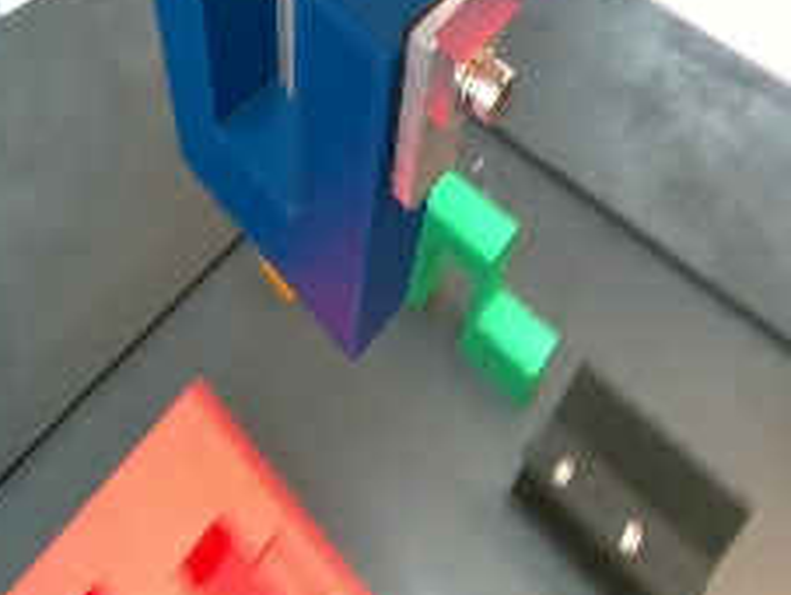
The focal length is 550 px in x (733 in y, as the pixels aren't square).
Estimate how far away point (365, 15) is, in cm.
12.9
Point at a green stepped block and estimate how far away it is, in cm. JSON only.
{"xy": [488, 278], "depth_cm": 37.8}
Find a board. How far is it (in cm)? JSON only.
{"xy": [197, 568], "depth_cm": 34.0}
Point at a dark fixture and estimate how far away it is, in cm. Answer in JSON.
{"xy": [635, 509], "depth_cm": 37.8}
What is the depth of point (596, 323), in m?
0.46
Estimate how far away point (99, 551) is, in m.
0.32
